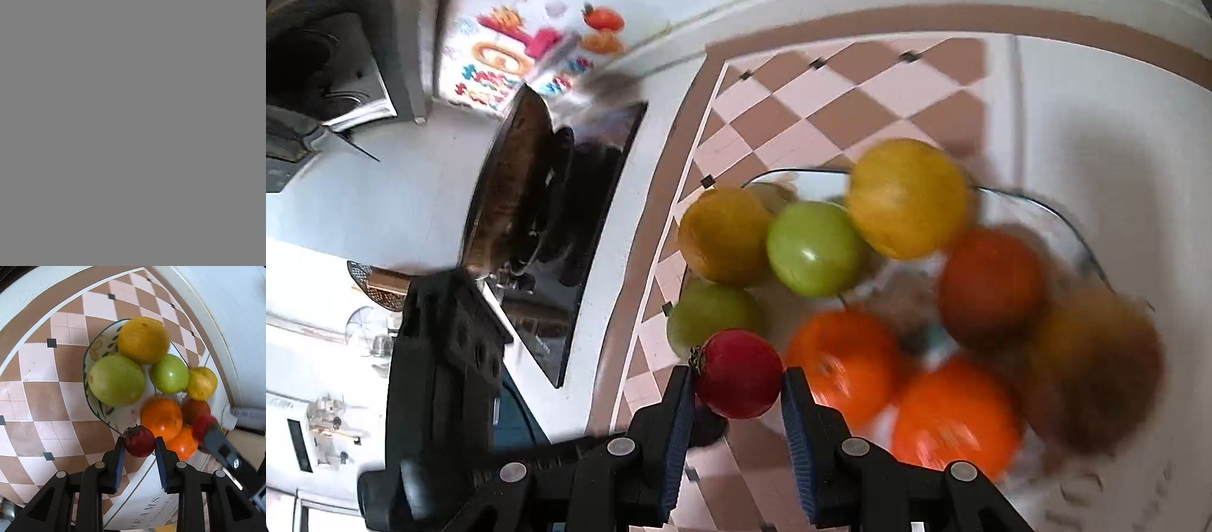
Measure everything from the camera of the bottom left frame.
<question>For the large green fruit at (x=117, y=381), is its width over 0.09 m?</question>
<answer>No.</answer>
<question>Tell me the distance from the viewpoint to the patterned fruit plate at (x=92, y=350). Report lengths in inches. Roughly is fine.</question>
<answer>6</answer>
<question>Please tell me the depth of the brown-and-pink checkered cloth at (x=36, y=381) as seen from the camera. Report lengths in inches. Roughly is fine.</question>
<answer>4</answer>
